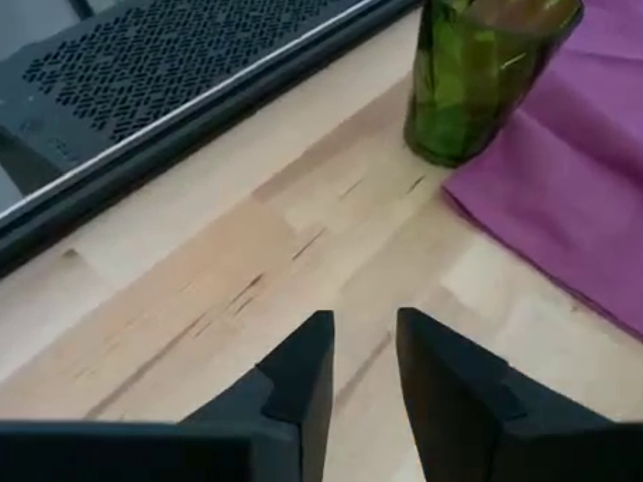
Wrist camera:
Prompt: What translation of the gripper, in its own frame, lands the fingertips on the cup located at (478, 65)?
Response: 7.4 cm to the right, 6.7 cm up, 18.1 cm forward.

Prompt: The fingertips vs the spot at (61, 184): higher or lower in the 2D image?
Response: Lower.

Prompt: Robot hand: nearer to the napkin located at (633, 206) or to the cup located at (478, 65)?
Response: The cup.

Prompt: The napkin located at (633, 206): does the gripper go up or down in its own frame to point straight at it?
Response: Down.

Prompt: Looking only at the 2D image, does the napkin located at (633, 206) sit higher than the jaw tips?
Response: Yes.

